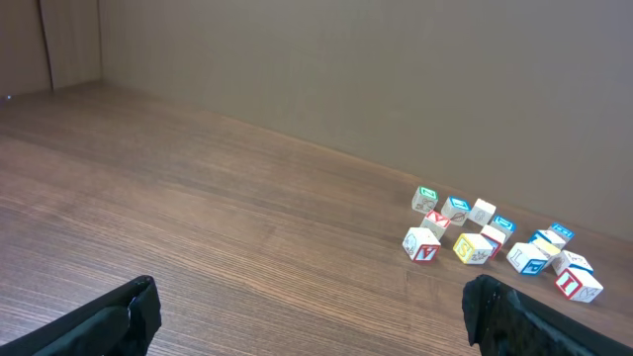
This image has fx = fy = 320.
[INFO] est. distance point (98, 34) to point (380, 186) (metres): 0.607
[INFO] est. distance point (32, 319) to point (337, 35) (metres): 0.517
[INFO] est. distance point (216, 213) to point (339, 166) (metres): 0.253
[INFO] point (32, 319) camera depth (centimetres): 22.7
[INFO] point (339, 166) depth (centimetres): 56.7
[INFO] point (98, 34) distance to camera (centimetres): 61.1
